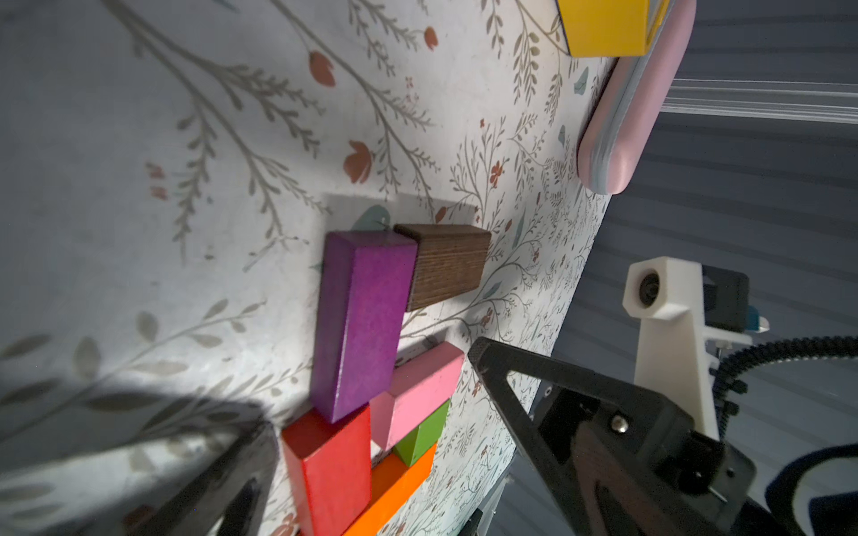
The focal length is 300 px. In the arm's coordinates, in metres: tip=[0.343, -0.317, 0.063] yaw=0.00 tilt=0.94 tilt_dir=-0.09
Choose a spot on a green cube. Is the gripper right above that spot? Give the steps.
Green cube: pixel (420, 436)
Spot straight below the gripper: (368, 392)
Error right in the picture ≈ 0.028 m
Error up in the picture ≈ -0.061 m
Picture right, in the arm's axes = (cos(yaw), sin(yaw)) = (cos(0.00), sin(0.00)) = (1.000, 0.000)
Picture up, in the arm's axes = (-sin(yaw), cos(yaw)) = (0.000, 1.000)
Move = error right × picture right + error up × picture up = 0.028 × (1.000, 0.000) + (-0.061) × (0.000, 1.000) = (0.028, -0.061) m
New position = tip + move = (0.343, -0.317) + (0.028, -0.061) = (0.371, -0.378) m
Distance to move = √(0.028² + (-0.061)²) = 0.067 m
Lined up (within 0.02 m)? 0.067 ≥ 0.02, so no
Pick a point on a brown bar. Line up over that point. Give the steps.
Brown bar: pixel (447, 268)
Spot straight below the gripper: (368, 392)
Error right in the picture ≈ 0.046 m
Error up in the picture ≈ 0.028 m
Picture right, in the arm's axes = (cos(yaw), sin(yaw)) = (cos(0.00), sin(0.00)) = (1.000, 0.000)
Picture up, in the arm's axes = (-sin(yaw), cos(yaw)) = (0.000, 1.000)
Move = error right × picture right + error up × picture up = 0.046 × (1.000, 0.000) + 0.028 × (0.000, 1.000) = (0.046, 0.028) m
New position = tip + move = (0.343, -0.317) + (0.046, 0.028) = (0.389, -0.289) m
Distance to move = √(0.046² + 0.028²) = 0.054 m
Lined up before the move (within 0.02 m)? 0.054 ≥ 0.02, so no
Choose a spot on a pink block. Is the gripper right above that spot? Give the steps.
Pink block: pixel (418, 394)
Spot straight below the gripper: (368, 392)
Error right in the picture ≈ 0.026 m
Error up in the picture ≈ -0.026 m
Picture right, in the arm's axes = (cos(yaw), sin(yaw)) = (cos(0.00), sin(0.00)) = (1.000, 0.000)
Picture up, in the arm's axes = (-sin(yaw), cos(yaw)) = (0.000, 1.000)
Move = error right × picture right + error up × picture up = 0.026 × (1.000, 0.000) + (-0.026) × (0.000, 1.000) = (0.026, -0.026) m
New position = tip + move = (0.343, -0.317) + (0.026, -0.026) = (0.369, -0.343) m
Distance to move = √(0.026² + (-0.026)²) = 0.037 m
Lined up (within 0.02 m)? 0.037 ≥ 0.02, so no
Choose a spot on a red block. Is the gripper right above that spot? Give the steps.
Red block: pixel (330, 469)
Spot straight below the gripper: (368, 392)
Error right in the picture ≈ -0.019 m
Error up in the picture ≈ -0.021 m
Picture right, in the arm's axes = (cos(yaw), sin(yaw)) = (cos(0.00), sin(0.00)) = (1.000, 0.000)
Picture up, in the arm's axes = (-sin(yaw), cos(yaw)) = (0.000, 1.000)
Move = error right × picture right + error up × picture up = -0.019 × (1.000, 0.000) + (-0.021) × (0.000, 1.000) = (-0.019, -0.021) m
New position = tip + move = (0.343, -0.317) + (-0.019, -0.021) = (0.324, -0.338) m
Distance to move = √((-0.019)² + (-0.021)²) = 0.028 m
Lined up (within 0.02 m)? 0.028 ≥ 0.02, so no
